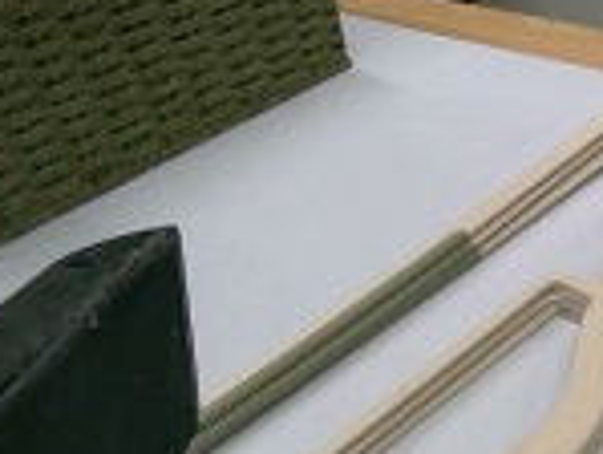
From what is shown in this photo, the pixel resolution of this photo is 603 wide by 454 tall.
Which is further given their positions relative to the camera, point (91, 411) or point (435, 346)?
point (435, 346)

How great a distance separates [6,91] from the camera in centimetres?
48.2

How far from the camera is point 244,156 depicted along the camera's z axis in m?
0.53

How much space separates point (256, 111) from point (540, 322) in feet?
0.93

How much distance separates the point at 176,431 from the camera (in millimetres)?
93

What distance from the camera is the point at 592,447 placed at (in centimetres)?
27.9

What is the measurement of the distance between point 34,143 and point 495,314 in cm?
27.1

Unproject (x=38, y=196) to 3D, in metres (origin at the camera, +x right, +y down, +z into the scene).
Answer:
(-0.133, -0.016, 0.505)

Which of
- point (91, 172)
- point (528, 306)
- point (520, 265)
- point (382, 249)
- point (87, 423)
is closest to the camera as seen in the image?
point (87, 423)

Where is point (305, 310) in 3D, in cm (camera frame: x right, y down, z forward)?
(0.3, 3.6, 39.0)

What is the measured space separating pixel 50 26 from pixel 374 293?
230mm

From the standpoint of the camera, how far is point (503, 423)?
0.30 m

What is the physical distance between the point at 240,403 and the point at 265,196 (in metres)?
0.16

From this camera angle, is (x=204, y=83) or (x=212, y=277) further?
(x=204, y=83)

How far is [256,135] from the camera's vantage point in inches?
21.62

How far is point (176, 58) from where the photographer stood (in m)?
0.53

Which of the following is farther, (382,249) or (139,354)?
(382,249)

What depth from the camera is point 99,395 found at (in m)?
0.08

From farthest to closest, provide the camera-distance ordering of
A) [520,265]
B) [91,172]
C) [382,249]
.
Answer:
1. [91,172]
2. [382,249]
3. [520,265]

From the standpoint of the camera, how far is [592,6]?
1.72 m

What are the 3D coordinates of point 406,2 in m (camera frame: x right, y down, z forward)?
(0.088, -0.188, 0.732)

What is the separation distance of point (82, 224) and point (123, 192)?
33mm

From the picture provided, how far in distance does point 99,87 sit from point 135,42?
3.2cm
